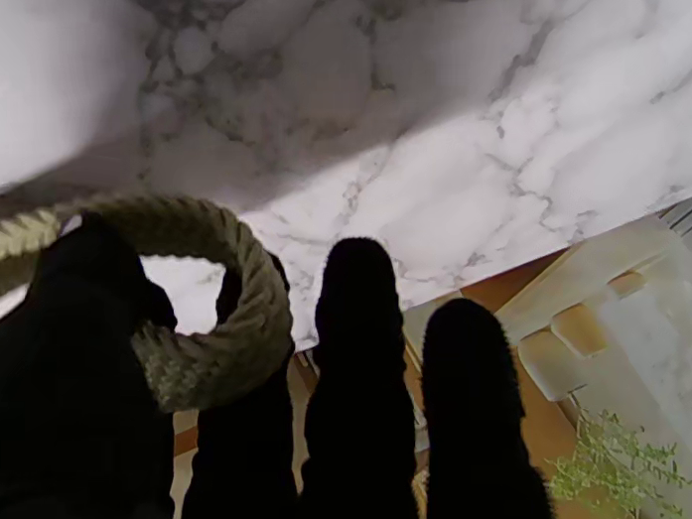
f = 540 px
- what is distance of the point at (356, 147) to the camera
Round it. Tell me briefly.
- The distance between the lens and the point at (356, 147) is 16 centimetres.
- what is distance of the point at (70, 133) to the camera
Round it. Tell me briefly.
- The range from the camera to the point at (70, 133) is 11 centimetres.
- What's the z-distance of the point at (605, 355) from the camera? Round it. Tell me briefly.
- The range from the camera to the point at (605, 355) is 72 centimetres.
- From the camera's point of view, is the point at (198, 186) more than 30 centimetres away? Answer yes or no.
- no
